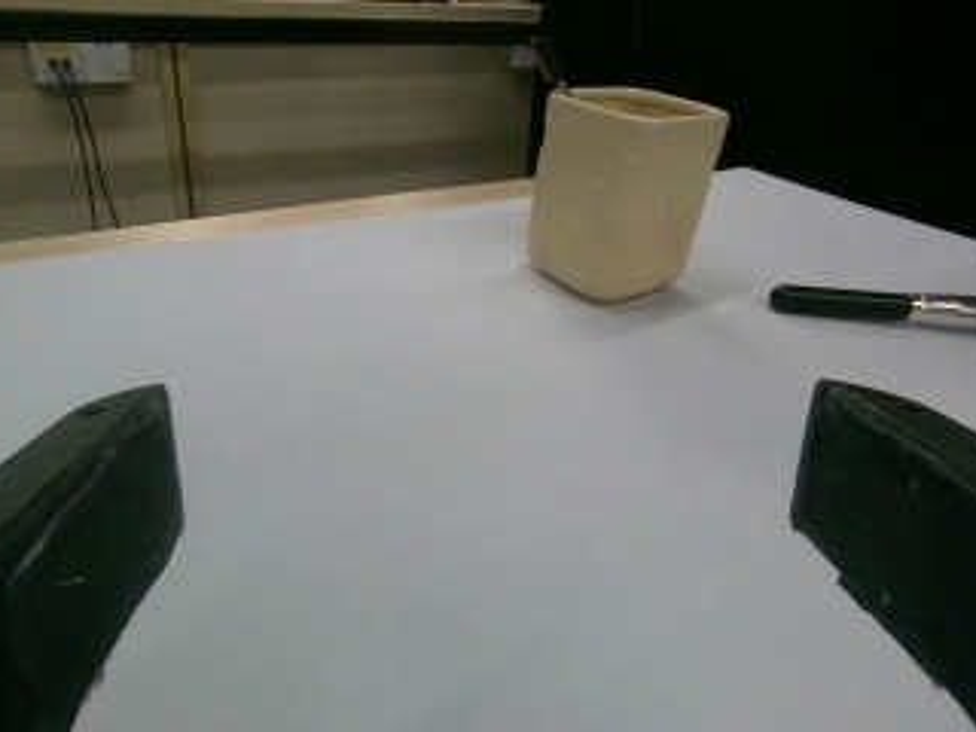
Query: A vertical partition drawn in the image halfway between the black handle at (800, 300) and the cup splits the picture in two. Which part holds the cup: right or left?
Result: left
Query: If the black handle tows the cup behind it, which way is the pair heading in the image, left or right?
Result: right
